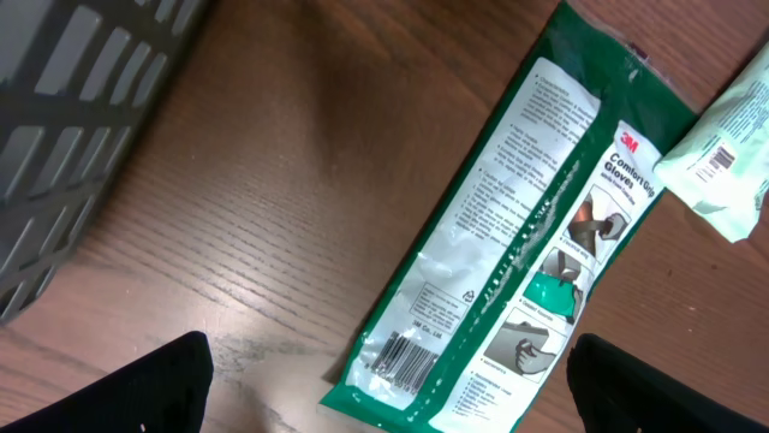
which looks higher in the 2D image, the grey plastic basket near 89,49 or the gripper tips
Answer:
the grey plastic basket near 89,49
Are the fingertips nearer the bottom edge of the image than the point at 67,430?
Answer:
no
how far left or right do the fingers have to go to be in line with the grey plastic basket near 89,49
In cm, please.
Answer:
left 8.6
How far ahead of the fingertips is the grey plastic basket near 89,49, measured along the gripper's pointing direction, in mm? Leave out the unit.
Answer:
52
